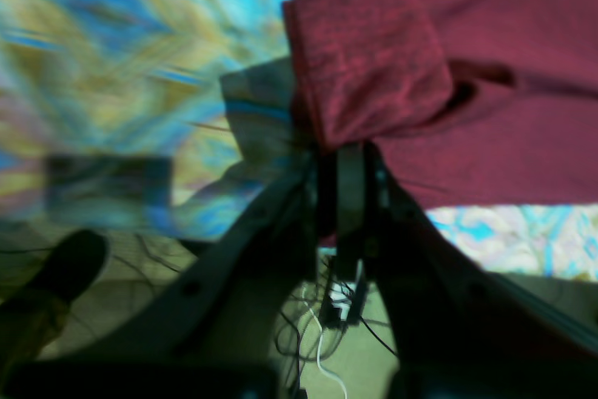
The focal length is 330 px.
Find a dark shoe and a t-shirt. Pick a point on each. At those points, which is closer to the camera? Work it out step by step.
Dark shoe: at (69, 265), depth ≈ 75.0 cm
T-shirt: at (372, 65), depth ≈ 13.5 cm
Compare the depths: 13.5 < 75.0
Closer to the camera: t-shirt
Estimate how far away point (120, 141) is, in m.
0.14
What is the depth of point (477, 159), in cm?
17.8
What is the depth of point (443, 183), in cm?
17.4
